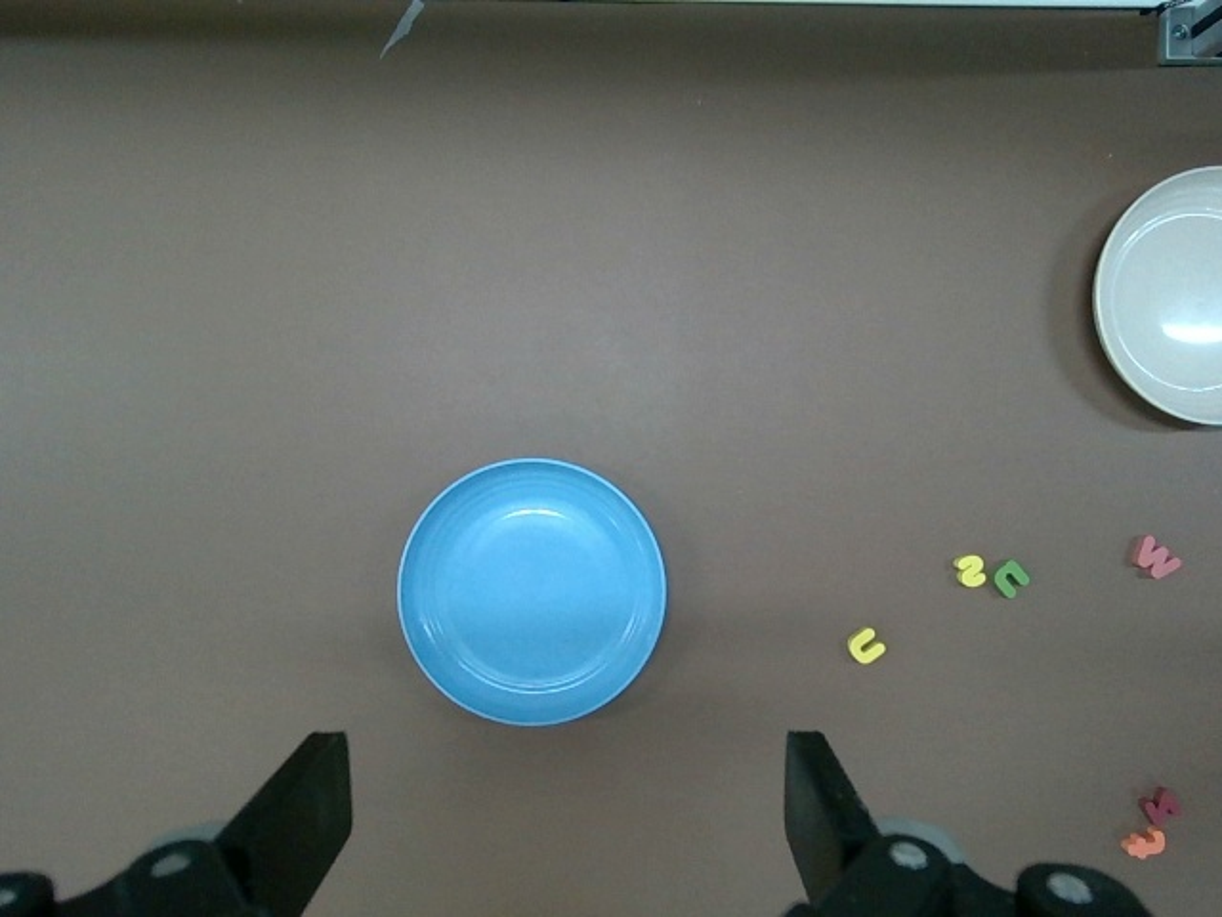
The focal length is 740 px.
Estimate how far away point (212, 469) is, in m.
0.560
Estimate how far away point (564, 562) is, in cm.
56.3
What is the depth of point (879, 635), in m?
0.576
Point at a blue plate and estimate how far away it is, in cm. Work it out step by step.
Position in the image: (531, 577)
Opposite edges: (532, 459), (532, 725)
Span in pixels = 725 − 459 = 266 px
Physical span ≈ 19.7 cm
Depth = focal length × physical span / span in pixels = 740 × 19.7 / 266 = 54.8 cm
